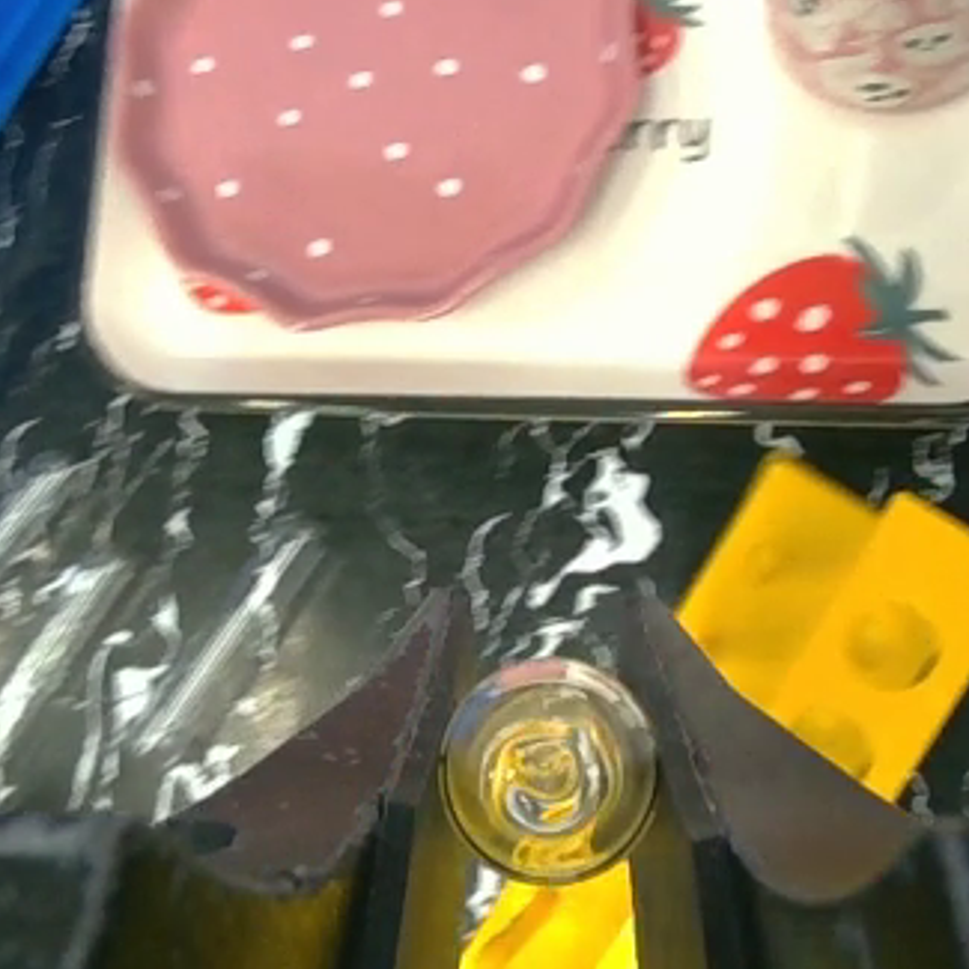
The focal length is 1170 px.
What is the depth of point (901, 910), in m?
0.038
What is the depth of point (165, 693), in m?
0.422
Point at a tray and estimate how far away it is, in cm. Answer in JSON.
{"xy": [764, 222], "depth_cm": 40.2}
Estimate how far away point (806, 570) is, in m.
0.371
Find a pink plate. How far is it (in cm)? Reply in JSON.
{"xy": [380, 79], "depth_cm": 42.5}
